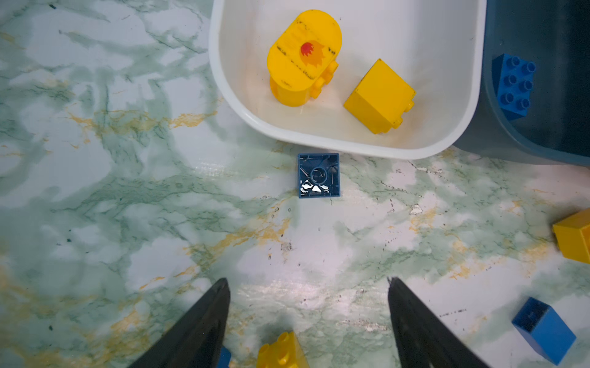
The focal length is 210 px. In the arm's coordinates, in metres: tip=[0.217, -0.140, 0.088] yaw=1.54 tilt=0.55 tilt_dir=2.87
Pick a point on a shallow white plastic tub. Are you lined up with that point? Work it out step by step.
Shallow white plastic tub: at (425, 36)
Spot straight below the gripper: (290, 242)
Gap right in the image ≈ 0.116 m
Gap up in the image ≈ 0.169 m
Image right, in the arm's axes = (cos(yaw), sin(yaw)) = (cos(1.54), sin(1.54)) = (0.031, 1.000)
Image up, in the arm's axes = (-sin(yaw), cos(yaw)) = (-1.000, 0.031)
Move = gap right × image right + gap up × image up = 0.116 × (0.031, 1.000) + 0.169 × (-1.000, 0.031) = (-0.165, 0.121) m
Goal = tip + move = (0.217, -0.140) + (-0.165, 0.121) = (0.052, -0.019) m
Length of the move = √((-0.165)² + 0.121²) = 0.205 m
Lined up (within 0.02 m)? 0.205 ≥ 0.02, so no
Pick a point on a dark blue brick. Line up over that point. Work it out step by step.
Dark blue brick: at (513, 70)
Spot straight below the gripper: (290, 242)
Gap right in the image ≈ 0.200 m
Gap up in the image ≈ 0.142 m
Image right, in the arm's axes = (cos(yaw), sin(yaw)) = (cos(1.54), sin(1.54)) = (0.031, 1.000)
Image up, in the arm's axes = (-sin(yaw), cos(yaw)) = (-1.000, 0.031)
Move = gap right × image right + gap up × image up = 0.200 × (0.031, 1.000) + 0.142 × (-1.000, 0.031) = (-0.136, 0.204) m
Goal = tip + move = (0.217, -0.140) + (-0.136, 0.204) = (0.081, 0.064) m
Length of the move = √((-0.136)² + 0.204²) = 0.245 m
Lined up before the move (within 0.02 m)? 0.245 ≥ 0.02, so no
